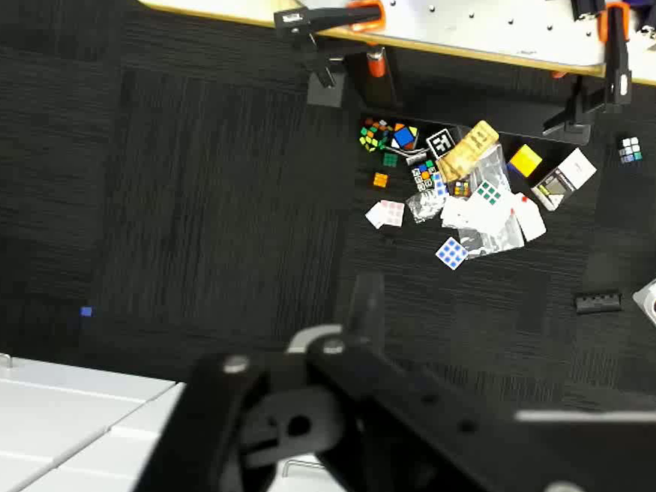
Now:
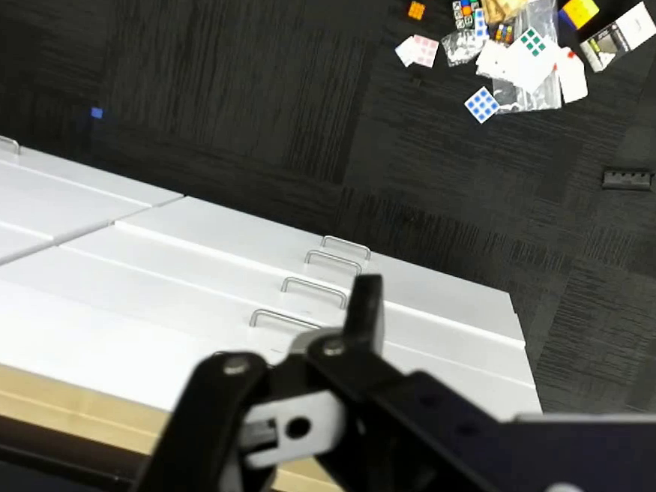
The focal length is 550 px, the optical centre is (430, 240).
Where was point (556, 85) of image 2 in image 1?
[516, 226]
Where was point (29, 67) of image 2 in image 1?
[20, 277]
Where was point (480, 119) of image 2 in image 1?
[452, 266]
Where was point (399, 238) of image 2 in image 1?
hidden
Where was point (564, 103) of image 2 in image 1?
[526, 241]
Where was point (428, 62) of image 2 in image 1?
[397, 222]
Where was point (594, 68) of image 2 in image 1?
[547, 208]
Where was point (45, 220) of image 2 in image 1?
[42, 439]
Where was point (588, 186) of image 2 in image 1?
[564, 313]
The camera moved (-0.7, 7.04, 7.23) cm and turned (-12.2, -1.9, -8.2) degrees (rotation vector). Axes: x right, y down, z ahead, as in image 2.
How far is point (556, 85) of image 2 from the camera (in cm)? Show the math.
Same point in image 1: (516, 226)
Lens distortion: small
With the camera's turn undone = (516, 226) rotated by (12.2, 1.9, 8.2) degrees = (547, 121)
Parallax in y = 121 − 85 = 36 px
Pixels from centre = 121 − 240 = -119 px
Depth = (focal length × move down − pixels from centre × move ahead) / parallax = (550 × 7.04 − (-119) × 7.23) / 36 = (3872 − (-860.37)) / 36 = 4732.37 / 36 = 131.5 cm
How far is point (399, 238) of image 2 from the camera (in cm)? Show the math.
Same point in image 1: hidden, so can't triangulate
Depth ≈ 143.8 cm
